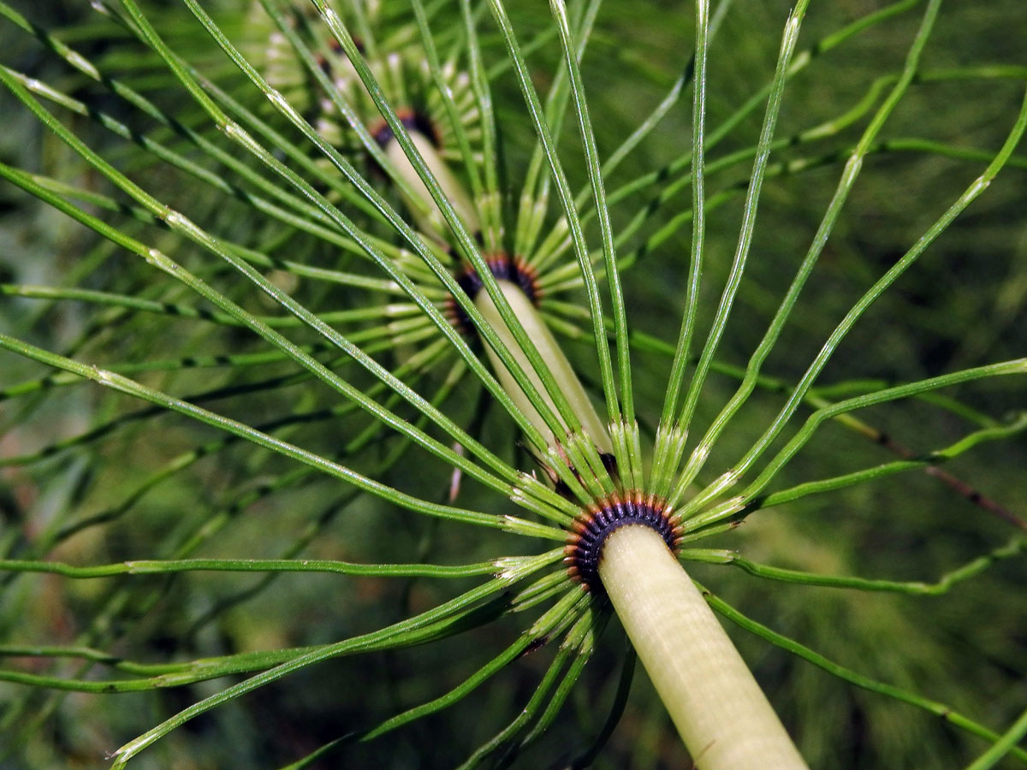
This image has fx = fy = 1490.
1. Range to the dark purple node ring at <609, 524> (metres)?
0.18 metres
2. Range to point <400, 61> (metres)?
0.25 metres
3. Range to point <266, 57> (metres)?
0.26 metres
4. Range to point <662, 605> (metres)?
0.17 metres
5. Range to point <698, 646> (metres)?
0.17 metres
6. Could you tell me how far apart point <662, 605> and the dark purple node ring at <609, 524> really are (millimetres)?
13 millimetres
